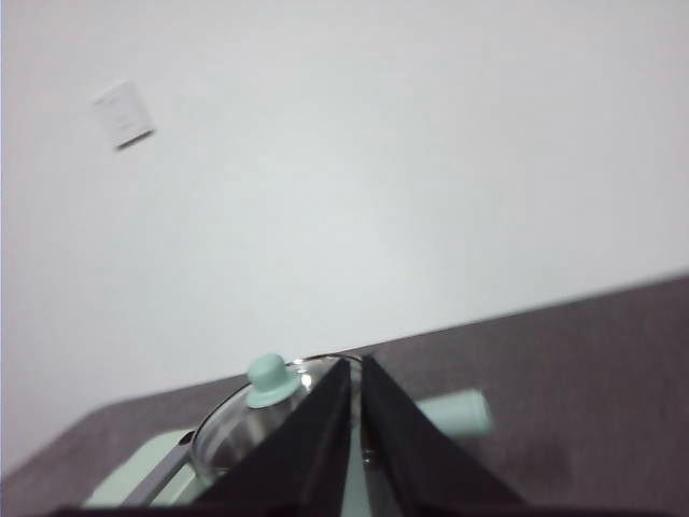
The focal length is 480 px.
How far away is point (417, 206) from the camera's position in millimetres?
753

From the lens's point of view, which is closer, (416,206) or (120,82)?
(416,206)

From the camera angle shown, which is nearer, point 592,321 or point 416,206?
point 592,321

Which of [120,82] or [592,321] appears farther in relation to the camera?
[120,82]

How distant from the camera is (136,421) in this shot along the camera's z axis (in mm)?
897

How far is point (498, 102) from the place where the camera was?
26.86 inches

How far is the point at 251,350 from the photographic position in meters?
0.90

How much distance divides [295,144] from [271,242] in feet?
0.56

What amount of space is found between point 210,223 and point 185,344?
0.25m

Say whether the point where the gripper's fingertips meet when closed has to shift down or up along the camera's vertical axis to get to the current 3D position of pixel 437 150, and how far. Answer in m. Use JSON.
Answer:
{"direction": "up", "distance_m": 0.188}

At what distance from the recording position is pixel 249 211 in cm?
82.4

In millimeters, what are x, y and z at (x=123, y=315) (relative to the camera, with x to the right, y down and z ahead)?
(-447, 113, 949)

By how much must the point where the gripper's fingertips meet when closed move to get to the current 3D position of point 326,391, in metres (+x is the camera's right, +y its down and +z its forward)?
(-0.006, -0.002, -0.023)

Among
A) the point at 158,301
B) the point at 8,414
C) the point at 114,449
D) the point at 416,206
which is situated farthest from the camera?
the point at 8,414

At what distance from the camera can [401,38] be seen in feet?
2.27

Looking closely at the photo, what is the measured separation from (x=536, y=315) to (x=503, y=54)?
374 millimetres

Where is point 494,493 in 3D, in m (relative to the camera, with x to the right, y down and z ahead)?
(0.020, 0.033, 0.068)

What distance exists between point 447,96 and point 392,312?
13.81 inches

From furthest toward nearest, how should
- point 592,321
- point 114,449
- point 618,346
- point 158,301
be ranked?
point 158,301
point 114,449
point 592,321
point 618,346

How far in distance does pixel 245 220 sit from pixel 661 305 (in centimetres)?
62.6

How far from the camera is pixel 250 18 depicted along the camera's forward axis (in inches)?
29.08

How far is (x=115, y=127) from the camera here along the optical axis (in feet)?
2.73

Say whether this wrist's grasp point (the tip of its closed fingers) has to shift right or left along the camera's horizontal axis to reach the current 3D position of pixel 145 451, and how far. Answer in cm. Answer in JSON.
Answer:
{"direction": "left", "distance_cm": 23.8}

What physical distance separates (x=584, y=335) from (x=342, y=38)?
530 millimetres

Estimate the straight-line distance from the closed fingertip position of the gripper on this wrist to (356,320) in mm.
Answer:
716

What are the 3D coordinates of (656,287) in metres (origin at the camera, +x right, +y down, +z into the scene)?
(0.419, 0.042, 0.675)

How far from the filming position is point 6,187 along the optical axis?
948mm
